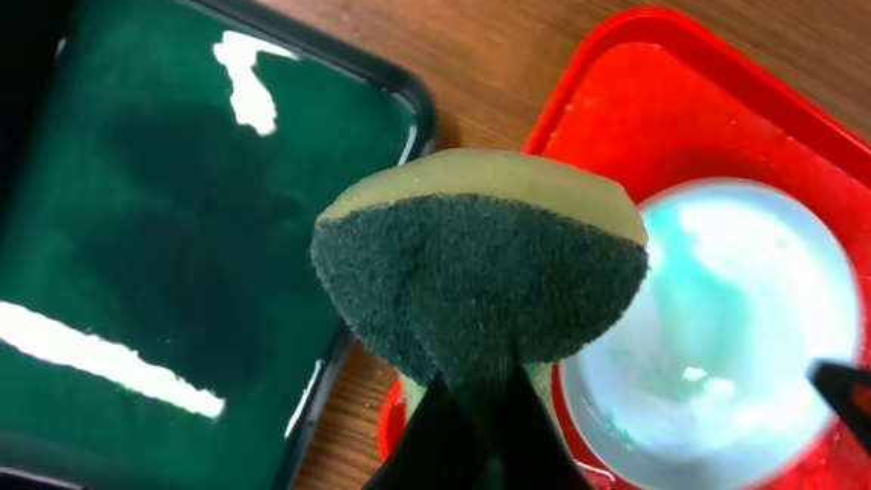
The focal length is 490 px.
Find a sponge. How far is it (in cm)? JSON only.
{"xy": [478, 247], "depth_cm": 8.2}
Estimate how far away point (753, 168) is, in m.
0.293
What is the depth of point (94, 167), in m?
0.237
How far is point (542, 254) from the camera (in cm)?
8.3
